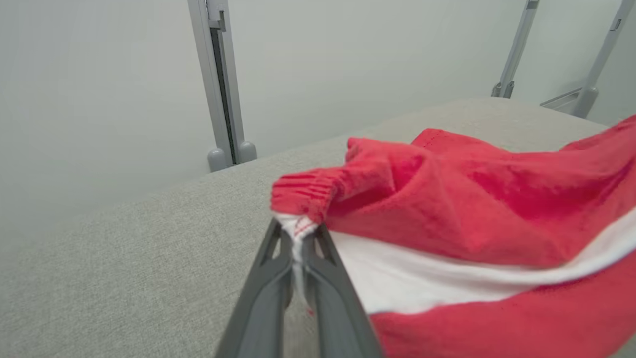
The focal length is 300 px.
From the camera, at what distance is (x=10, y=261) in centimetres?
23.1

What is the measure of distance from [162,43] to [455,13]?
759mm

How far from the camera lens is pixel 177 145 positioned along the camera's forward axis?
23.87 inches

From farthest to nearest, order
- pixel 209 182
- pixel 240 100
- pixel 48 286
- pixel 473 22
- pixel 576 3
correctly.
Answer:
pixel 576 3, pixel 473 22, pixel 240 100, pixel 209 182, pixel 48 286

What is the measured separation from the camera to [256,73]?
0.63 meters

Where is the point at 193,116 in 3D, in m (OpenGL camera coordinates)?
(-0.250, 0.126, -0.599)

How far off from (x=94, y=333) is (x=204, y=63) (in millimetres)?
509

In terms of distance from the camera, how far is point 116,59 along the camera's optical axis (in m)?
0.48

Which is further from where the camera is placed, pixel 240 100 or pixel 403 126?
pixel 240 100

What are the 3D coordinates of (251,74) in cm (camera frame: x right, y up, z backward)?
(-13.8, 21.5, -62.6)

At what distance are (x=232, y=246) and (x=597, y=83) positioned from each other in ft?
4.57

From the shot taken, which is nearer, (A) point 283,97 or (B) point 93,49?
(B) point 93,49

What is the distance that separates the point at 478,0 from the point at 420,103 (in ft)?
1.02

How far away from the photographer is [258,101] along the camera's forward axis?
26.09 inches

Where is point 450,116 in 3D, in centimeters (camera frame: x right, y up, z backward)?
(21.7, 10.2, -51.1)

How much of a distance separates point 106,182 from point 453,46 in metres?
0.96

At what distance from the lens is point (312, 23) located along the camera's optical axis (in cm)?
64.7

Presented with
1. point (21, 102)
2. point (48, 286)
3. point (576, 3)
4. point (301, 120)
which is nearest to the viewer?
point (48, 286)

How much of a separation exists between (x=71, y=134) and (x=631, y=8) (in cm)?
153.3

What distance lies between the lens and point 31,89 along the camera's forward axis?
43.4 cm

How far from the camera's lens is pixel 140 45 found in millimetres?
494

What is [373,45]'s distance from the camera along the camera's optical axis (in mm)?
759

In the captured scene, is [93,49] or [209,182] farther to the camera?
[93,49]
